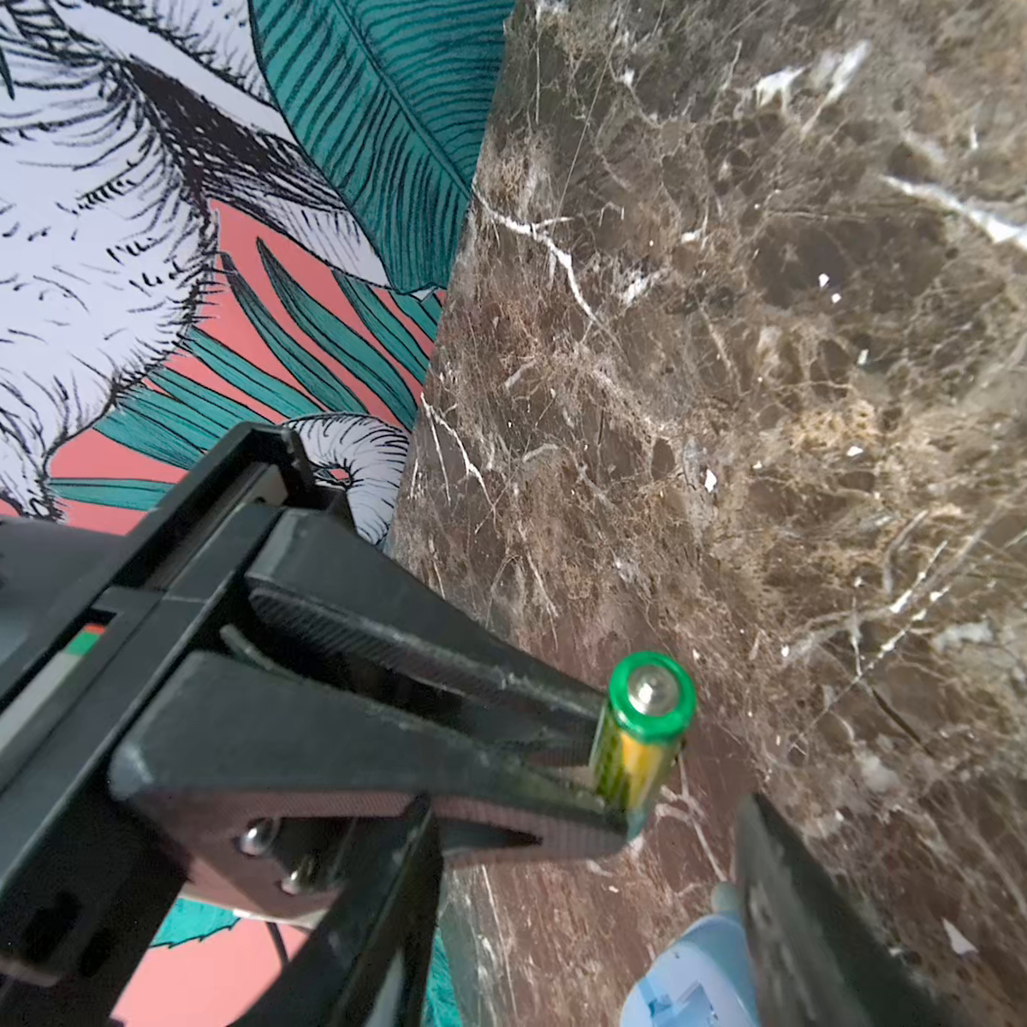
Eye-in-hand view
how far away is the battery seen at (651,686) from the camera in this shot 3.5 in
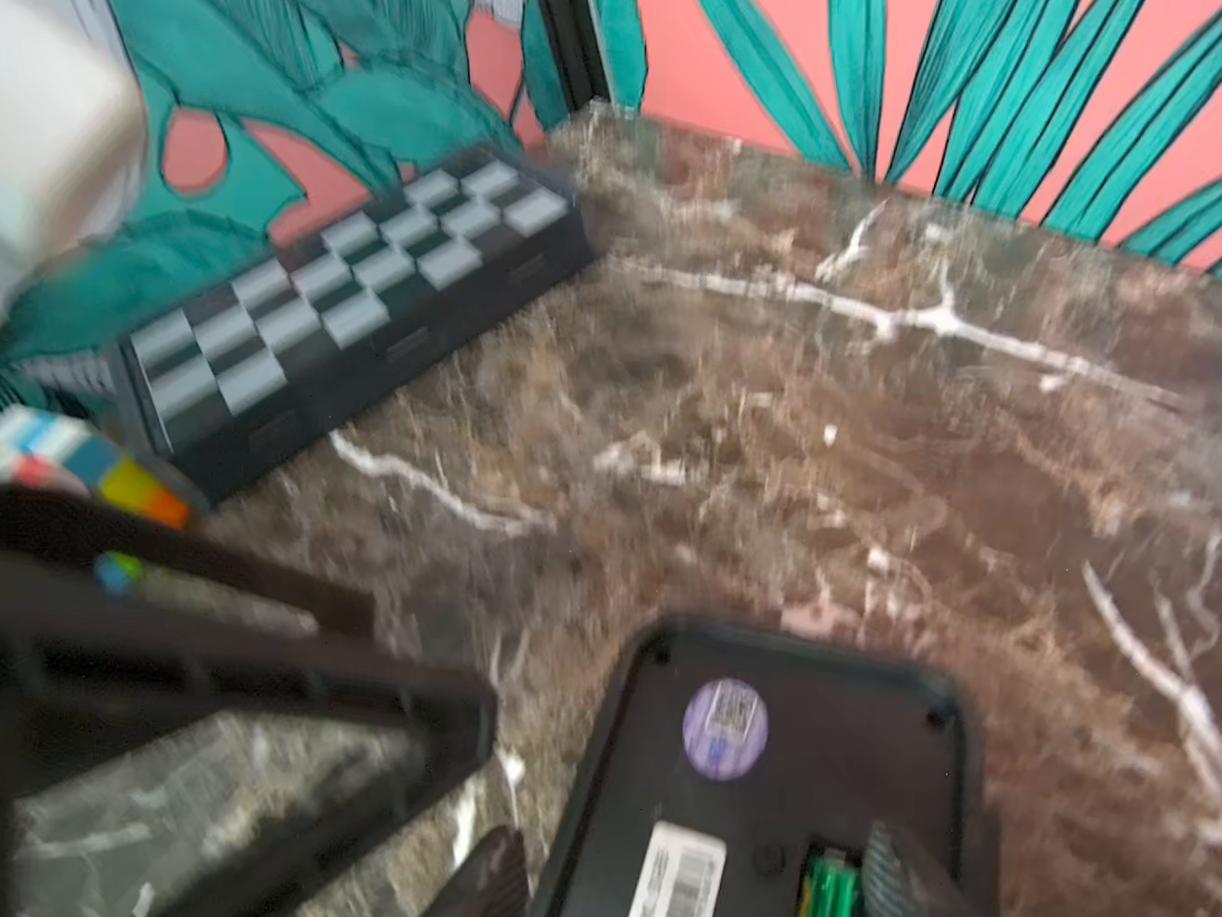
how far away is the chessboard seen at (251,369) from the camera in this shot 11.9 in
